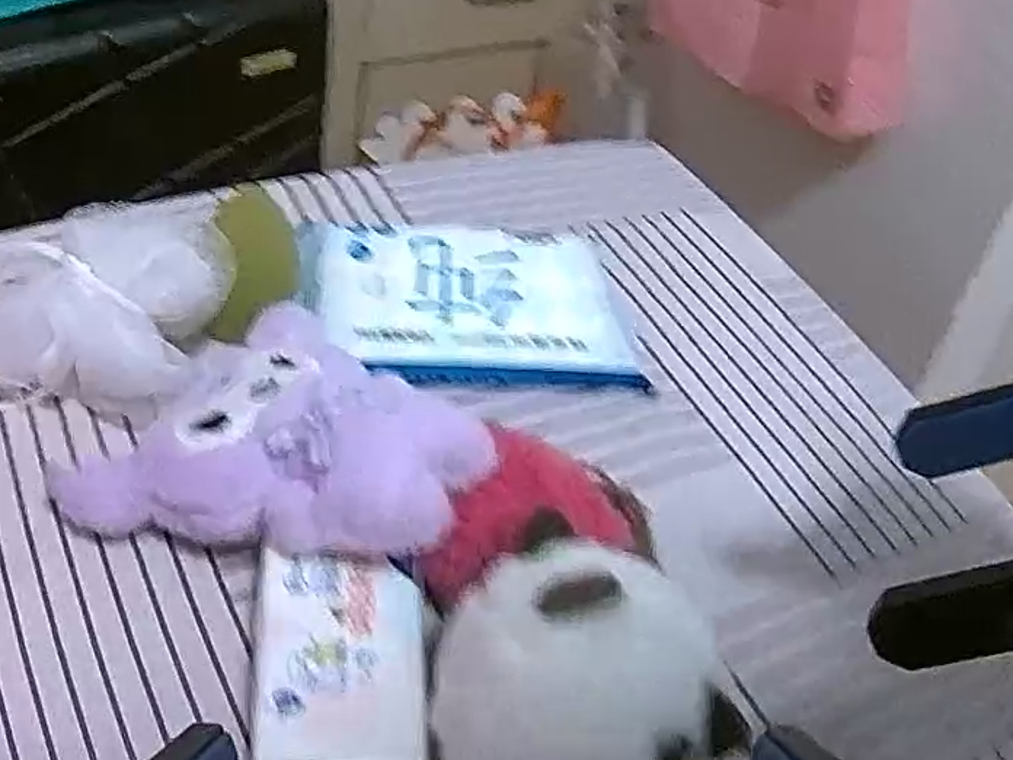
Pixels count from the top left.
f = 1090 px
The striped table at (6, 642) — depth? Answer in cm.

About 28.3 centimeters.

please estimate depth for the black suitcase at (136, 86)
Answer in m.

About 0.839 meters.

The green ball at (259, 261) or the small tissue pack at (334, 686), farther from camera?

The green ball.

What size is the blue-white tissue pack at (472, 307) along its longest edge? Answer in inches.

About 4.6 inches.

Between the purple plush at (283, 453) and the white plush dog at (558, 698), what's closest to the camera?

The white plush dog.

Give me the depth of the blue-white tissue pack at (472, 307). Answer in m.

About 0.386 meters.

